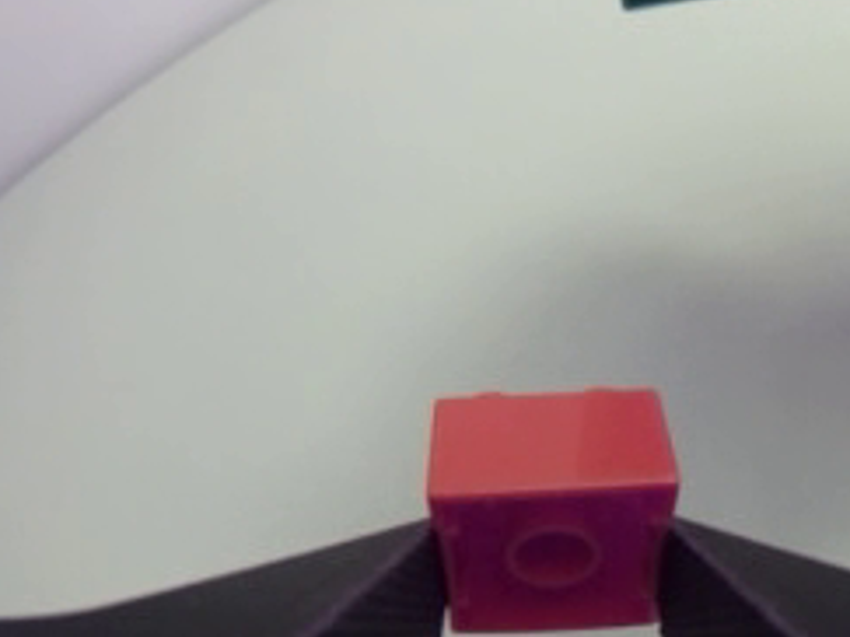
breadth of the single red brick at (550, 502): 3 cm
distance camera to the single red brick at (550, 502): 10 cm
